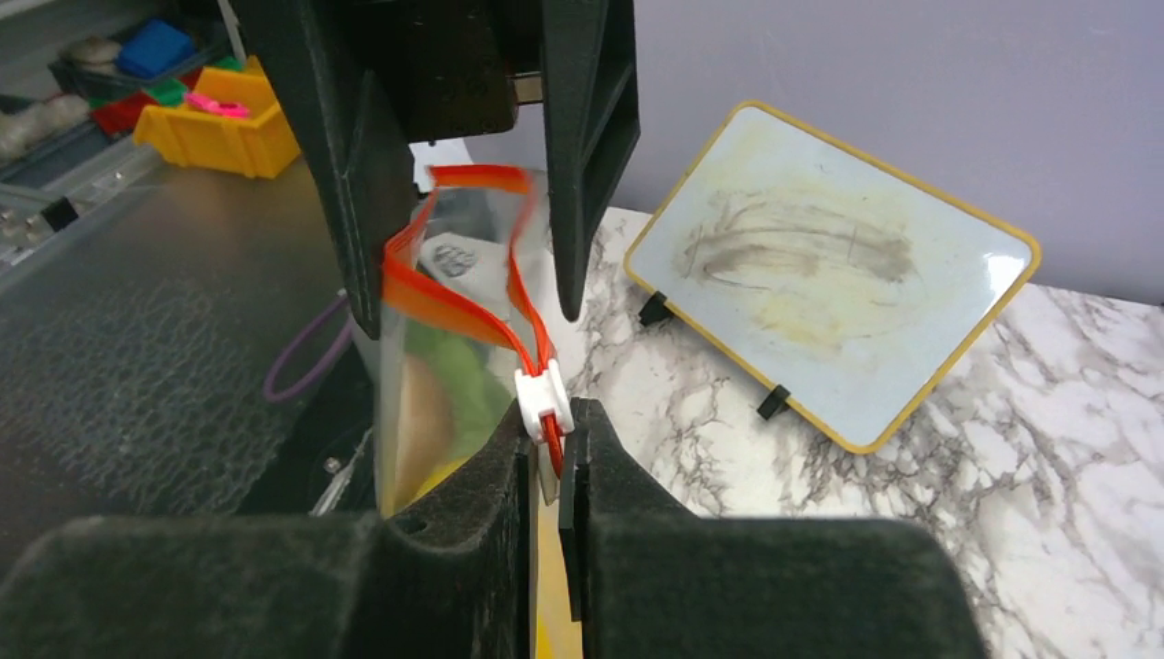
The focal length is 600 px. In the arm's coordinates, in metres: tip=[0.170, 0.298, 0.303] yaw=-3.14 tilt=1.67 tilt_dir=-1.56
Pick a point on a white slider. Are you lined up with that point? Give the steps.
White slider: pixel (541, 391)
Where the gripper would land if lowered vertically: below the image
Offset right in the image ≈ -0.004 m
Offset up in the image ≈ -0.012 m (as if seen from straight overhead; perspective puts the point's pixel above the landing spot)
Image right, in the arm's axes = (cos(yaw), sin(yaw)) = (cos(-3.14), sin(-3.14)) = (-1.000, -0.002)
Image up, in the arm's axes = (-sin(yaw), cos(yaw)) = (0.002, -1.000)
Move = offset right * image right + offset up * image up = -0.004 * (-1.000, -0.002) + (-0.012) * (0.002, -1.000) = (0.004, 0.012) m
Target = tip + move = (0.170, 0.298) + (0.004, 0.012) = (0.174, 0.310) m
Length of the move = sqrt(0.004^2 + 0.012^2) = 0.013 m
Lined up (within 0.02 m)? 0.013 < 0.02, so yes
